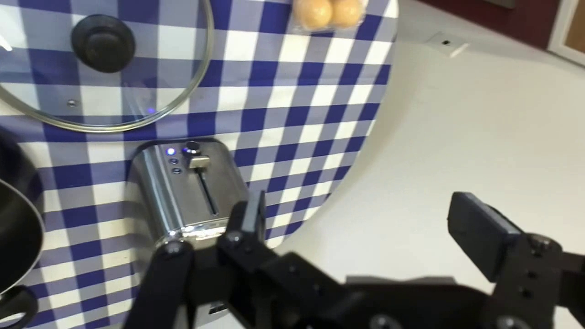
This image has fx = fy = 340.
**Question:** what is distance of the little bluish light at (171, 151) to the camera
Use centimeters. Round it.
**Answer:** Approximately 48 cm.

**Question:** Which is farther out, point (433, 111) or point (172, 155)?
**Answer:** Point (433, 111).

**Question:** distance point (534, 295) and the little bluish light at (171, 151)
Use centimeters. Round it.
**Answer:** Approximately 46 cm.

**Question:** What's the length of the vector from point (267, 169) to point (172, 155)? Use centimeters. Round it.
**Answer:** Approximately 22 cm.

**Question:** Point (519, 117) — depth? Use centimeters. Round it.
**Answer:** Approximately 82 cm.

